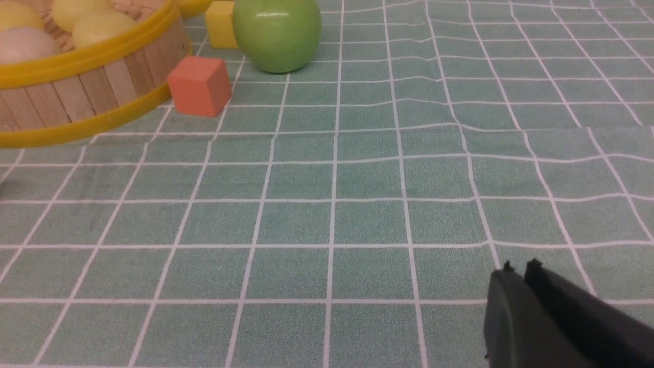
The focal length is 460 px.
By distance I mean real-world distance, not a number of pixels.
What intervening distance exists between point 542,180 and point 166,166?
273 millimetres

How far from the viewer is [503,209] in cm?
29.7

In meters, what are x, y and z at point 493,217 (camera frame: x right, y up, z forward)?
(0.099, -0.016, 0.293)

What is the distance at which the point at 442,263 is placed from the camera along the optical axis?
0.269m

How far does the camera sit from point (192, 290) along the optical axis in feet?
0.888

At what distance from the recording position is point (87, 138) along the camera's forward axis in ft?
1.266

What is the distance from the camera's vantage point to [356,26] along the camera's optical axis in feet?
1.692

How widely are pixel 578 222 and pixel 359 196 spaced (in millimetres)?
137

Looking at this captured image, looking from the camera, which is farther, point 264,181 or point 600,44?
point 600,44

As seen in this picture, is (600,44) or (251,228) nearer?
(251,228)

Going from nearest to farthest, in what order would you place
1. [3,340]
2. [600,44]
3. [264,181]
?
[3,340] < [264,181] < [600,44]

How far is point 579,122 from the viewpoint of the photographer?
36.5 centimetres

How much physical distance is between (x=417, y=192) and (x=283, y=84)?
188mm

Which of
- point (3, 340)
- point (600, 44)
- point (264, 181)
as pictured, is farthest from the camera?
point (600, 44)

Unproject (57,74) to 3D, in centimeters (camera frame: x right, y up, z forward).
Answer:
(-20.7, 8.8, 34.5)

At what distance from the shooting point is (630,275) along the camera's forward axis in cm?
25.5

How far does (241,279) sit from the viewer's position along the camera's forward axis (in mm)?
273

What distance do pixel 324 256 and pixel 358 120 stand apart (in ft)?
0.476

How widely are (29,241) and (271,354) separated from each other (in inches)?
7.57

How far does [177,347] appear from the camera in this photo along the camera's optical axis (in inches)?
9.63

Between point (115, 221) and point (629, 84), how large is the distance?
429 millimetres

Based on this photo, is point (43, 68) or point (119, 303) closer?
point (119, 303)

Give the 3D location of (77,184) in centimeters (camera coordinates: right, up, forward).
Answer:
(-19.3, 0.6, 34.7)
